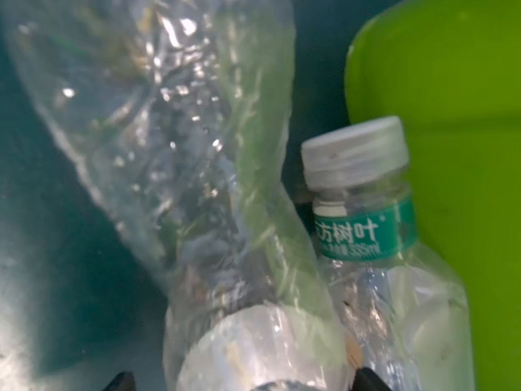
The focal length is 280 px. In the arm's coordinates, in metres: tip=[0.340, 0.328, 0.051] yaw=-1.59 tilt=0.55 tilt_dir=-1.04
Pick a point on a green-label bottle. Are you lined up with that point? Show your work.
Green-label bottle: pixel (366, 237)
Where the gripper would land: (233, 386)
Offset right in the image ~ 0.054 m
Offset up in the image ~ 0.043 m
Image right, in the arm's axes = (cos(yaw), sin(yaw)) = (cos(-1.59), sin(-1.59)) = (-0.019, -1.000)
Image up, in the arm's axes = (-sin(yaw), cos(yaw)) = (1.000, -0.019)
Move = offset right * image right + offset up * image up = 0.054 * (-0.019, -1.000) + 0.043 * (1.000, -0.019) = (0.042, -0.055) m
New position = tip + move = (0.340, 0.328) + (0.042, -0.055) = (0.382, 0.273) m
Length of the move = sqrt(0.042**2 + (-0.055)**2) = 0.069 m
Lined up (within 0.02 m)? 0.069 >= 0.02, so no
